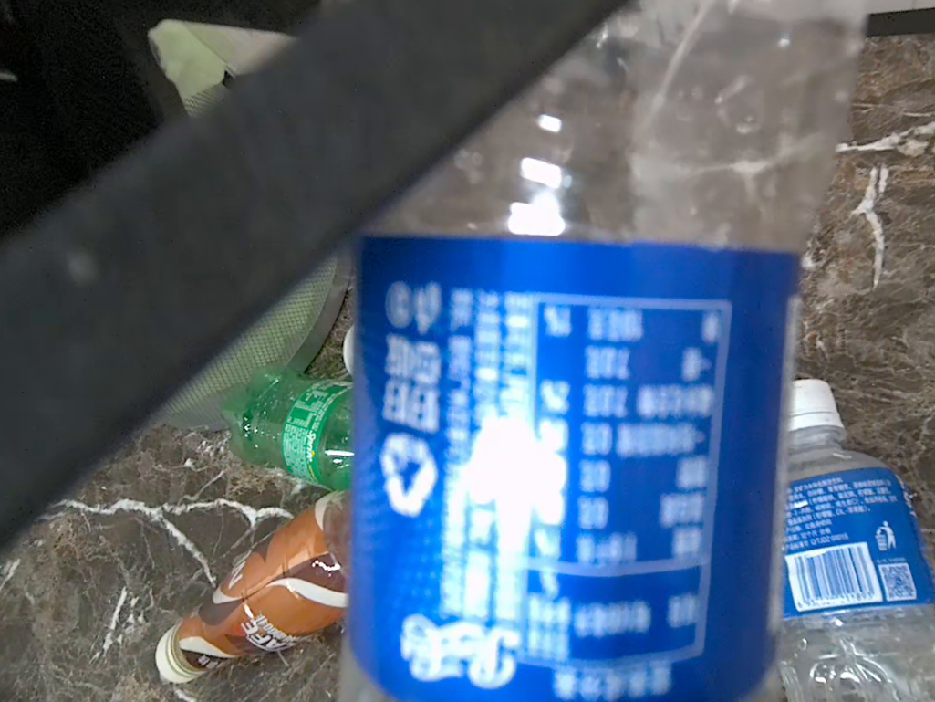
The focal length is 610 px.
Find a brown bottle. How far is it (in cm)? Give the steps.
Position in the image: (275, 602)
Endpoints: (238, 561), (296, 643)
Size in the image = √((296 − 238)² + (643 − 561)²) = 100 px
Real size ≈ 5.2 cm
Depth = focal length × real size ÷ size in the image = 610 × 5.2 ÷ 100 = 31.7 cm
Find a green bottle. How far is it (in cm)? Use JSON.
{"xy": [287, 413], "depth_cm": 36.7}
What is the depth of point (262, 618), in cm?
32.6
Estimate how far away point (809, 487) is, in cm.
24.0
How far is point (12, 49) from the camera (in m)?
0.098
